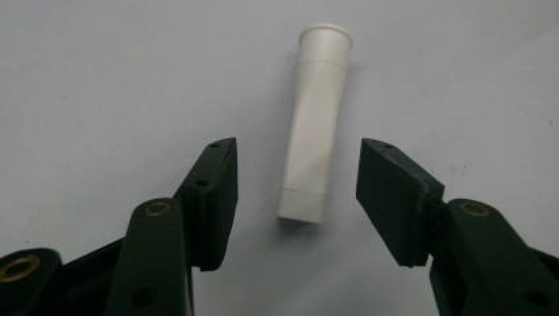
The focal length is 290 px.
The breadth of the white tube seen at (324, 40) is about 18 millimetres.
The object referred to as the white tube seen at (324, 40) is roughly 88 millimetres long.
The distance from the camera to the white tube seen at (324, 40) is 130 millimetres.
